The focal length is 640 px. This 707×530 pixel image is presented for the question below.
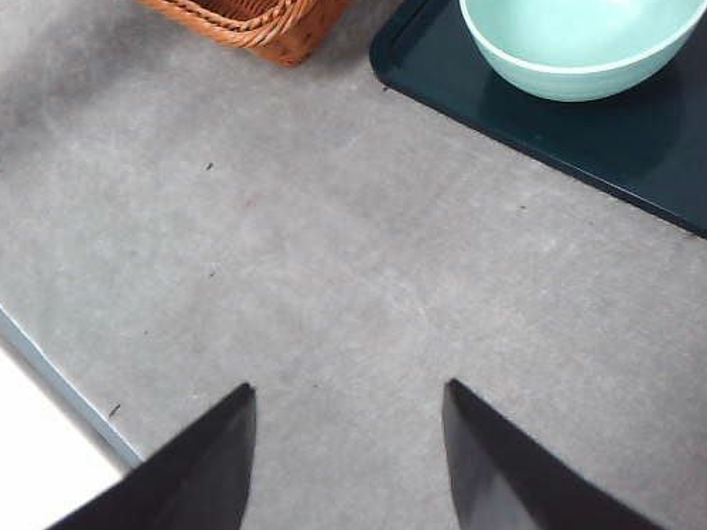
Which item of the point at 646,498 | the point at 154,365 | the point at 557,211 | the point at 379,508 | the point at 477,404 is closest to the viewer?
the point at 477,404

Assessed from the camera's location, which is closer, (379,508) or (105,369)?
(379,508)

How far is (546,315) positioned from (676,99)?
0.137 meters

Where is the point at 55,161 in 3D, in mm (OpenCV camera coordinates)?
(-208, -72, 443)

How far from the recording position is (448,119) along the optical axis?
372 millimetres

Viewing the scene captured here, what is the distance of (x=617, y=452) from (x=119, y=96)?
0.385 m

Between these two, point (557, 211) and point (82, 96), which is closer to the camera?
point (557, 211)

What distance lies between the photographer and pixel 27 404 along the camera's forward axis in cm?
37.1

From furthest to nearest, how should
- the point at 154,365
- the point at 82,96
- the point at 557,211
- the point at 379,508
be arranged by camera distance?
the point at 82,96 → the point at 154,365 → the point at 557,211 → the point at 379,508

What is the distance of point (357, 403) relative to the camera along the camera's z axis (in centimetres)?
32.0

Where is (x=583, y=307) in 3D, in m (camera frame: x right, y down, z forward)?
(0.111, 0.020, 0.310)

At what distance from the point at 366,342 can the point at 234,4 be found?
26.8 cm

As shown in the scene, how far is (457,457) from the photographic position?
10.8cm

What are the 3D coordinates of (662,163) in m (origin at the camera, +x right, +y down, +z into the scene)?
(0.156, -0.052, 0.324)

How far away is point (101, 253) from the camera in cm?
40.1

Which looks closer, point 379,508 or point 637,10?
point 379,508

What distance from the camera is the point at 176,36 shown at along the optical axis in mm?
461

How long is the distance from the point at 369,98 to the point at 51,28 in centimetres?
28.5

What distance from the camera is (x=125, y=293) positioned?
384 millimetres

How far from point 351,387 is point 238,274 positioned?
0.318ft

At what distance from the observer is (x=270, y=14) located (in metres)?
0.355

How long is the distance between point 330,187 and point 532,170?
0.376 ft

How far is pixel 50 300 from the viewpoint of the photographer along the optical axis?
1.301 feet
